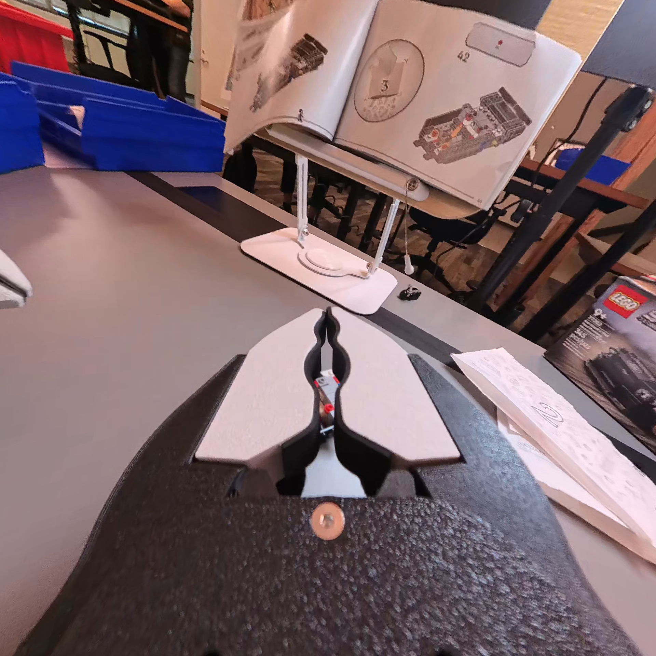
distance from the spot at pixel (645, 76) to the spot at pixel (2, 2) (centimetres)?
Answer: It comes to 114.3 cm.
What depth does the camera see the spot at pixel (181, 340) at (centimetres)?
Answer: The spot at pixel (181, 340) sits about 24.7 cm away.
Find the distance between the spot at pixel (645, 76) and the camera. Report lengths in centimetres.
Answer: 28.7 cm from the camera.
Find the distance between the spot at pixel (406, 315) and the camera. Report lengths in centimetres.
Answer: Roughly 39.7 cm.
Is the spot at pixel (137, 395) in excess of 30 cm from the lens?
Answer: No.
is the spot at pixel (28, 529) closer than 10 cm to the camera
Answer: No.
